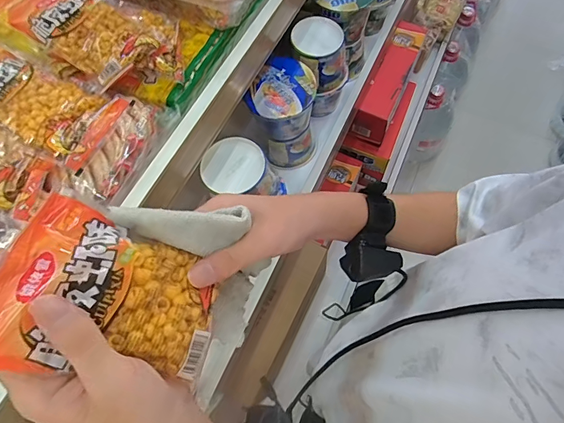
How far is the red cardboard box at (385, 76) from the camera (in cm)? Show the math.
Edges: (411, 23), (362, 139)
True span ≈ 35.1 cm
Span in the image = √((411 - 362)² + (139 - 23)²) = 126 px
Focal length ≈ 390 px
Distance = focal length × true span / span in the image = 390 × 35.1 / 126 = 108.6 cm
